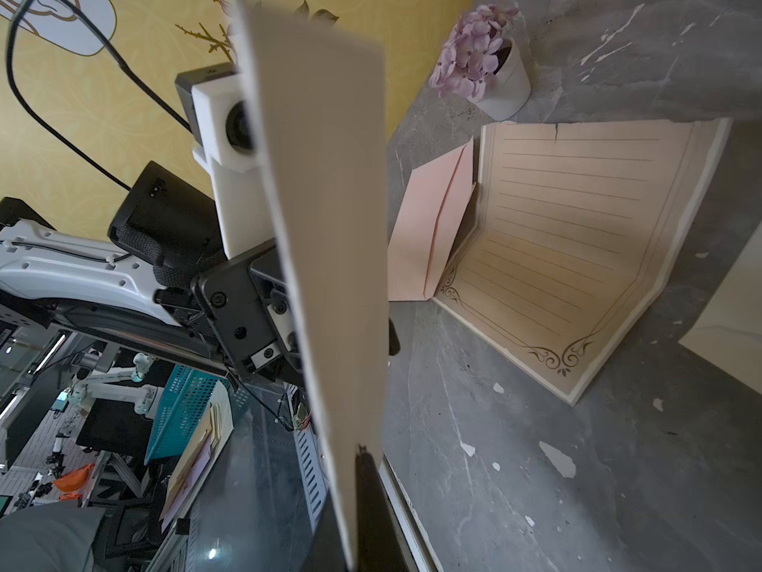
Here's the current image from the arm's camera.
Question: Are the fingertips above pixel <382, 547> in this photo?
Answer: Yes.

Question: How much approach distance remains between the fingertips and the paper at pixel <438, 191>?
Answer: 39.5 centimetres.

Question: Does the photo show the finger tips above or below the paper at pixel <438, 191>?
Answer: Below.

